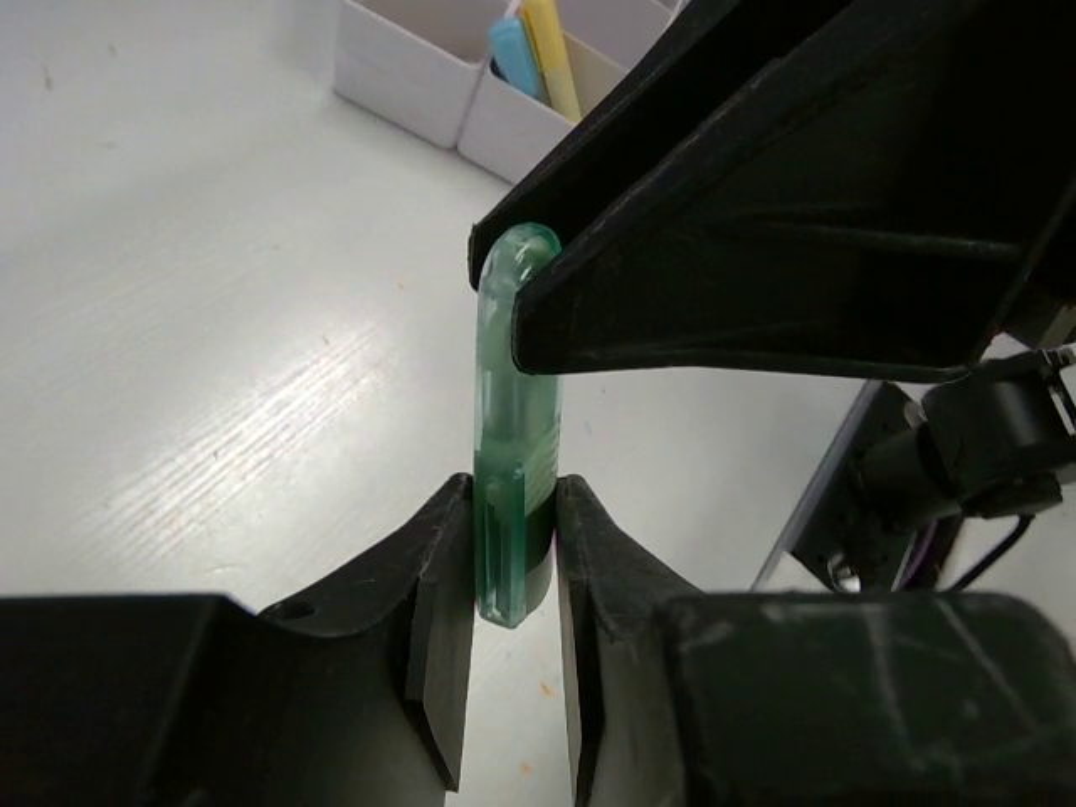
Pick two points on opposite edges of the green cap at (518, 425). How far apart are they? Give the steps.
True size ≈ 1.6 cm
Endpoints: (474, 424), (558, 426)
Apparent size = √((558 − 474)² + (426 − 424)²) = 84 px
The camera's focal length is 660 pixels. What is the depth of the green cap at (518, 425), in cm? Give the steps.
Distance = focal length × true size / apparent size = 660 × 1.6 / 84 = 12.6 cm
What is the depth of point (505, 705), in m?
0.33
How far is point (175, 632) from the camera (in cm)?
3.7
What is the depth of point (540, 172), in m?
0.12
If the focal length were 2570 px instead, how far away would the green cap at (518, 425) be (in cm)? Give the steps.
Distance = focal length × true size / apparent size = 2570 × 1.6 / 84 = 49.0 cm
